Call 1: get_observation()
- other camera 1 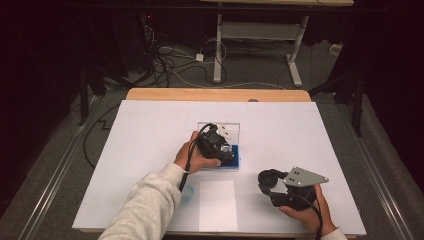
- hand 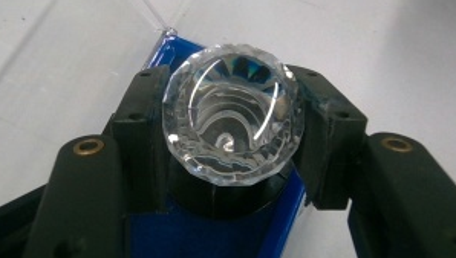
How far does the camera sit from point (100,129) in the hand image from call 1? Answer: ~0.155m
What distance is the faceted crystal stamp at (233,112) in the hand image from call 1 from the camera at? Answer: ~0.095m
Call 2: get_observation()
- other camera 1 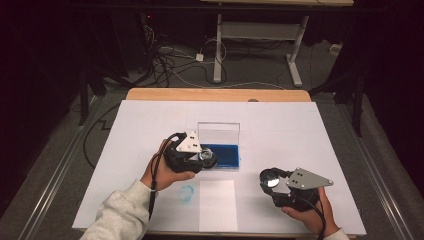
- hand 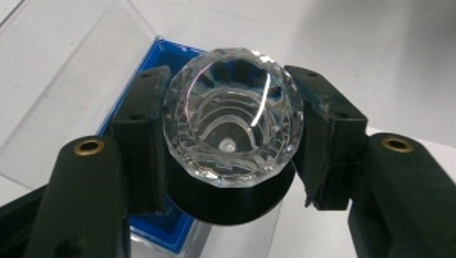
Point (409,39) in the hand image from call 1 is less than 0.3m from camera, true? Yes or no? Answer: yes
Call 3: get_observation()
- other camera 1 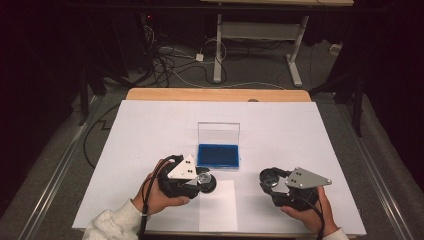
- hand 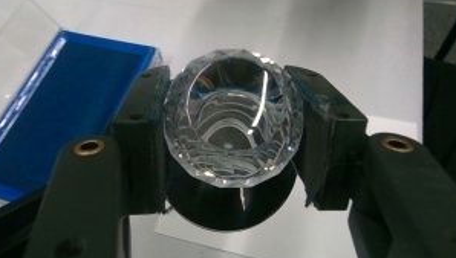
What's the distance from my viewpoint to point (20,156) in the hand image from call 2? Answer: ~0.232m
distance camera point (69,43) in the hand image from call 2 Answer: ~0.209m
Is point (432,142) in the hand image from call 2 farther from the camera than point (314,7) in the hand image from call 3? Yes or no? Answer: no
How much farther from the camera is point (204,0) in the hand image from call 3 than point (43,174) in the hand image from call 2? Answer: 0.060m
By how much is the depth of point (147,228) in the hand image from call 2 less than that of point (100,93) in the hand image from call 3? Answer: 0.039m
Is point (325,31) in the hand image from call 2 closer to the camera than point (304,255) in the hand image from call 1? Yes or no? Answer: no
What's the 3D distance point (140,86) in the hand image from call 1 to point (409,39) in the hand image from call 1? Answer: ~0.144m
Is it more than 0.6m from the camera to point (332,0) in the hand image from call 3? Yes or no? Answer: no
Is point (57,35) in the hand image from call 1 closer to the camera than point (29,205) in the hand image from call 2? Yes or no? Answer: no
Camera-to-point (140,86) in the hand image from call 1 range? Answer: ~0.094m
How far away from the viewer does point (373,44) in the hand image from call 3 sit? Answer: ~0.252m
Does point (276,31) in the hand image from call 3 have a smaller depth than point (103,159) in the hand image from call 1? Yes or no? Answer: no
